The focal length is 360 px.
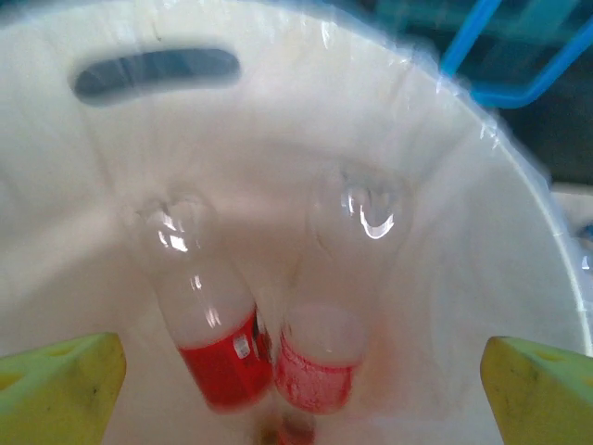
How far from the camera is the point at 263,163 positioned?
0.768 feet

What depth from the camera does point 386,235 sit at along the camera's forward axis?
200 millimetres

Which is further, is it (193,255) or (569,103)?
(569,103)

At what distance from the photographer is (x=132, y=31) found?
17.0cm

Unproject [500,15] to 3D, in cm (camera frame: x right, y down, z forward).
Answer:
(18.7, -18.9, 32.7)

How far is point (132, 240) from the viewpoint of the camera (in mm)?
265

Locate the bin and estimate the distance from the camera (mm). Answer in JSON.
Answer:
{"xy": [518, 241], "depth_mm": 143}

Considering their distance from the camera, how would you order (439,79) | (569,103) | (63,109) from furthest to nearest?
(569,103) → (63,109) → (439,79)

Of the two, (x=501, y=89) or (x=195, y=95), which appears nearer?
(x=195, y=95)

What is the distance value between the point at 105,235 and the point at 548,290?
0.849ft

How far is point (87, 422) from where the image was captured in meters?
0.079

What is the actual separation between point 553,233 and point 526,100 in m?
0.364

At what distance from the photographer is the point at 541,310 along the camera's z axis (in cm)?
13.2

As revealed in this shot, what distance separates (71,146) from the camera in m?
0.200

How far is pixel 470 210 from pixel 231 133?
0.142 metres

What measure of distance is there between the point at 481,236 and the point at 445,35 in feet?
0.886

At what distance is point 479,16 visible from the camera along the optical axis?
1.073 feet

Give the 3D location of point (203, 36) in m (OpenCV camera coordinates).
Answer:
(-0.046, -0.091, 0.177)
